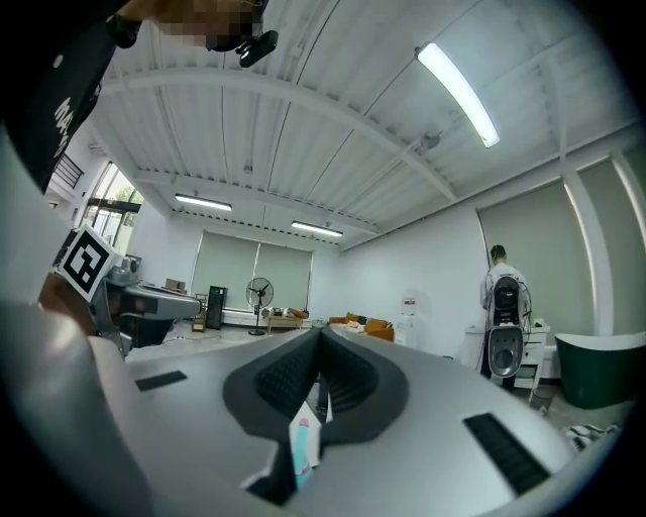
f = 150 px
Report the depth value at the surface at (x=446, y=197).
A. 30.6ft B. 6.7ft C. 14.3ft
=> B
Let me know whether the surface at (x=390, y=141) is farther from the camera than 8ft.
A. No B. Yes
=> A
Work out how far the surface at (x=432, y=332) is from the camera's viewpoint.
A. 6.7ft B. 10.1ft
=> A
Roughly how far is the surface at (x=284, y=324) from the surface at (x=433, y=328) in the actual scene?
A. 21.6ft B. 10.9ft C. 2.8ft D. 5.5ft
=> B
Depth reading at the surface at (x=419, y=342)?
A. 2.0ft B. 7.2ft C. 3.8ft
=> B
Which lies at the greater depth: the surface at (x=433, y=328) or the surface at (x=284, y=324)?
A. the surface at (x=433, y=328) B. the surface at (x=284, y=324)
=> B
